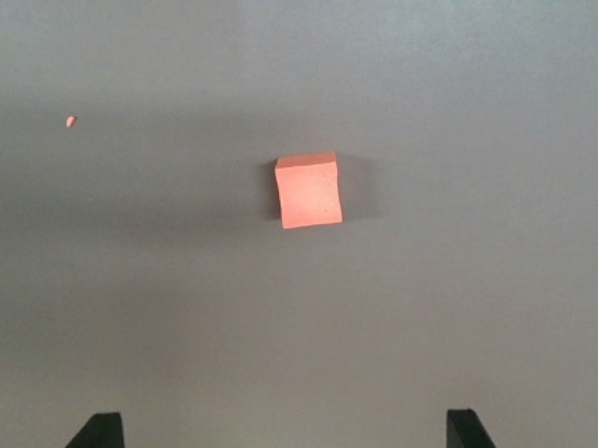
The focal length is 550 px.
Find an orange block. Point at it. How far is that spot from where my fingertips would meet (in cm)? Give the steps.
Where the fingertips would meet: at (286, 418), depth ≈ 16.4 cm
Orange block: at (308, 177), depth ≈ 53.7 cm
Forward = object depth - fingertip depth = 53.7 - 16.4 = 37.3 cm
Right of the fingertips ≈ -0.3 cm
Down from the fingertips ≈ -10.0 cm
Distance = √(forward² + right² + down²) = √(37.3² + (-0.3)² + (-10.0)²) = 38.6 cm
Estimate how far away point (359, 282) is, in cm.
63.7
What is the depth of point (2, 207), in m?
0.617
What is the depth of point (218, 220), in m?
0.618
